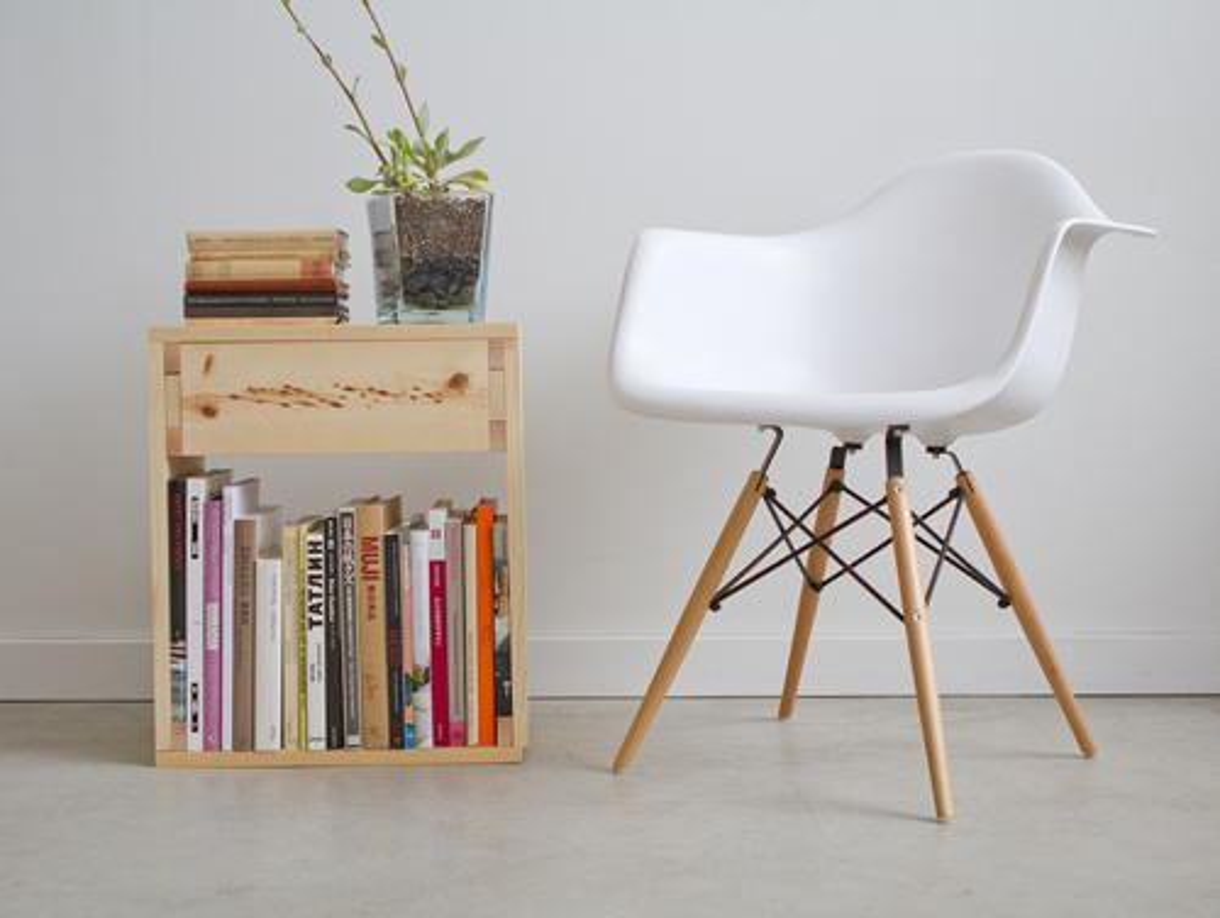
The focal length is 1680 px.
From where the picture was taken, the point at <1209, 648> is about 229 centimeters away.
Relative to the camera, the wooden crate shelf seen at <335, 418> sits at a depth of 192 centimeters.
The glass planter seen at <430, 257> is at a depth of 195 centimeters.
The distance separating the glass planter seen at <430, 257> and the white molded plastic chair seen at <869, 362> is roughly 56 centimeters.
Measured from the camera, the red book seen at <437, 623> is 194 centimeters away.
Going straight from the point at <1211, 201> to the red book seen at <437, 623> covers 121 centimeters.
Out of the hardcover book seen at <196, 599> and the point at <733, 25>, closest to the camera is the hardcover book seen at <196, 599>.
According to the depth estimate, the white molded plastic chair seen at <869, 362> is 208 centimeters from the camera.
